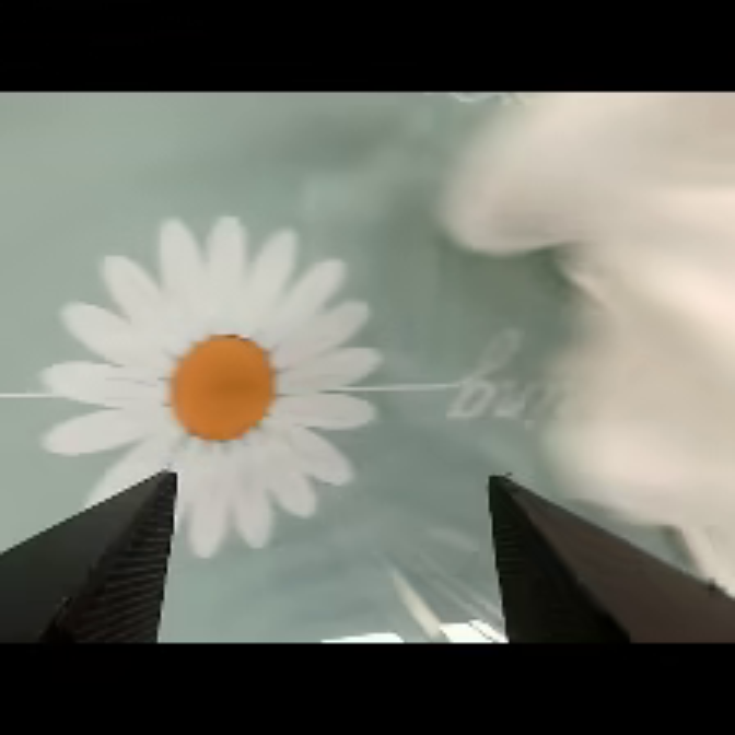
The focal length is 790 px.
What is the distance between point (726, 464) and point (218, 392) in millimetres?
252

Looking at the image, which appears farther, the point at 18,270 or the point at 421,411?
the point at 421,411

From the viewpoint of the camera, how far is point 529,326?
1.060 feet

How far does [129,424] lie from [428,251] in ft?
0.419

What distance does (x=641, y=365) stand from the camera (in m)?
0.349

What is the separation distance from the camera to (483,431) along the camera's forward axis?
12.68 inches

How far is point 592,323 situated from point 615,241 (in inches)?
1.41

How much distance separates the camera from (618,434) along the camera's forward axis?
349 mm

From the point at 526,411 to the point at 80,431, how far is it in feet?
0.580

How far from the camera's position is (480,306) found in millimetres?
313

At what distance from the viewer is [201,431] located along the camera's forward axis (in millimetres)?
276

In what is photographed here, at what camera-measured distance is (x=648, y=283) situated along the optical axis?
34.2cm

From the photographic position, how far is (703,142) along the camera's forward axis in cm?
34.4

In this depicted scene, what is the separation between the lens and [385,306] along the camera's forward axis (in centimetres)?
29.8

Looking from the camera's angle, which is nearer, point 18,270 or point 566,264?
point 18,270

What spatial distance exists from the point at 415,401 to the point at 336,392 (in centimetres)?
3.4

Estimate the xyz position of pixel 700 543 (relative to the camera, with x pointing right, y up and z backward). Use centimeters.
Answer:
(17.2, -7.9, -38.0)

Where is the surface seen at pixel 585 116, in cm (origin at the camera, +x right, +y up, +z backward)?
(9.9, 10.7, -32.0)

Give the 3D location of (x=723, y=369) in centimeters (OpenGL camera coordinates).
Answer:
(17.7, 0.5, -36.7)

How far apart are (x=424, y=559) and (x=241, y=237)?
147 millimetres
